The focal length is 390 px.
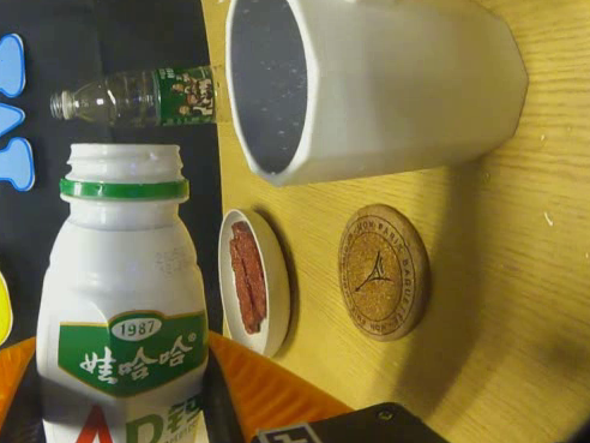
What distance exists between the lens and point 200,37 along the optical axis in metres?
0.640

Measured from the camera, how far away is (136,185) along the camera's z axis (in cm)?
9.5

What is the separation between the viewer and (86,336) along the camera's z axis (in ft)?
0.290

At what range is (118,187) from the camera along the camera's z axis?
0.092 m

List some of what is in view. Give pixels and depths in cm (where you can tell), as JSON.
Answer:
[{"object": "bottle", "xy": [122, 334], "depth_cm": 9.1}, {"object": "cup", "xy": [368, 75], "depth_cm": 9.8}, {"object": "worktop", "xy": [560, 214]}]

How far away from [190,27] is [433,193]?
638mm

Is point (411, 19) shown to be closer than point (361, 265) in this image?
Yes

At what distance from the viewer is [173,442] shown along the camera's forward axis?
111 millimetres

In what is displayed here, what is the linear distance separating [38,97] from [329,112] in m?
0.677

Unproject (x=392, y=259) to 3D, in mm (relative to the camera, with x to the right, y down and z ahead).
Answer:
(57, 25, 221)

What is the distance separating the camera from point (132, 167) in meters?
0.095

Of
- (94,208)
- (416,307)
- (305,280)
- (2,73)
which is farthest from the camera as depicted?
(2,73)

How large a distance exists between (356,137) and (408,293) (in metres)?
0.130

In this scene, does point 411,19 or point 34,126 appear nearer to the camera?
point 411,19

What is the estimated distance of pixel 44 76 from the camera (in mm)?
548

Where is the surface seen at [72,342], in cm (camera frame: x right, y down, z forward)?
(-5.5, 3.9, 8.8)

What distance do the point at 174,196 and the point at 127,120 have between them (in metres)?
0.279

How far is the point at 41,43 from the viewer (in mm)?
531
